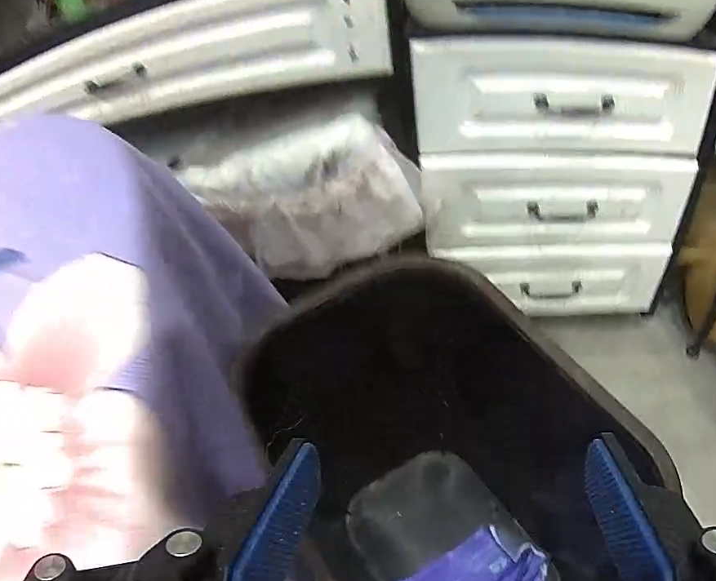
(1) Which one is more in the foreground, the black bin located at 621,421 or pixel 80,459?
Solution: Pixel 80,459
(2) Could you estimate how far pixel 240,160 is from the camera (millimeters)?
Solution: About 715 millimeters
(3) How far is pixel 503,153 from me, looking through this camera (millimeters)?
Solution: About 668 millimeters
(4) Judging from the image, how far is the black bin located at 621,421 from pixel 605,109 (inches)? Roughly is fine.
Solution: About 20 inches
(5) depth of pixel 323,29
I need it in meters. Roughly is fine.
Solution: About 0.56 meters
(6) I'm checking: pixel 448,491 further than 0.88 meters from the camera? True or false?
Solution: False
